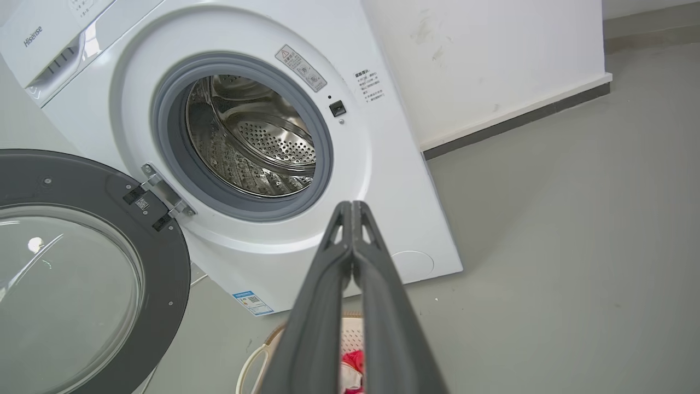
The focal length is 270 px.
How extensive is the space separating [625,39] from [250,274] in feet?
5.64

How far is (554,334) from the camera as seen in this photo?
1.585ft

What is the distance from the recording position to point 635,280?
48.4cm

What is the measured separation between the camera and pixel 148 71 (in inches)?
17.49

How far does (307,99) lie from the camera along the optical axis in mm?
460

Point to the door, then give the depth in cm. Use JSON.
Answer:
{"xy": [71, 273], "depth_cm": 43.9}

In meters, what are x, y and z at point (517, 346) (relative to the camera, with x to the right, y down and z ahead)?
(0.322, 0.288, 0.498)

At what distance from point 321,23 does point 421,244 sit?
463 mm

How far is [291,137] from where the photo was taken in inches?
35.17

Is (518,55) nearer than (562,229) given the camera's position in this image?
No

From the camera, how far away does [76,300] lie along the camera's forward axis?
0.44 meters

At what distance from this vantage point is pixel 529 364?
468 millimetres

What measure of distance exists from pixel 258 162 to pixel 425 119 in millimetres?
637

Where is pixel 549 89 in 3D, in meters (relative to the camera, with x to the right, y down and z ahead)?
(0.713, -0.372, 0.927)

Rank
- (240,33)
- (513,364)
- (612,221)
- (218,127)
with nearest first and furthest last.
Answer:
(240,33) → (513,364) → (612,221) → (218,127)

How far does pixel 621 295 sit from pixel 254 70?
772 millimetres

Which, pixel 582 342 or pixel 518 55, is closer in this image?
pixel 582 342

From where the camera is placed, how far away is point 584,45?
84.9cm
